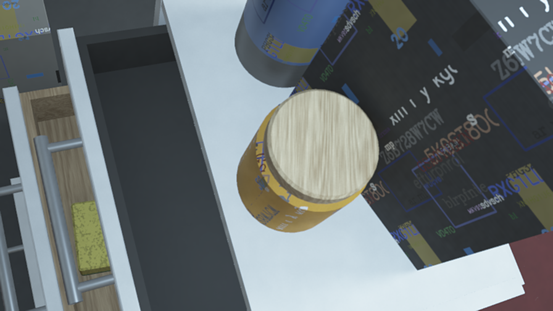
**So how far away from us is the jar @ (307, 161) in this picture?
A) 2.3 inches
B) 14.1 inches
C) 4.2 inches
D) 7.7 inches**
B)

**At what distance from the camera does the spot at (58, 161) appear?
A) 44.7 inches
B) 23.0 inches**
B)

**Along the viewing direction, how far away is the spot at (398, 310)?
A) 27.0 inches
B) 17.4 inches**
B)

**Hey, which is nearer the camera, the spot at (181, 83) or the spot at (382, 59)?
A) the spot at (181, 83)
B) the spot at (382, 59)**
B)

**what depth is the spot at (352, 89) at
A) 15.6 inches
B) 59.4 inches
C) 30.4 inches
D) 8.0 inches**
A)

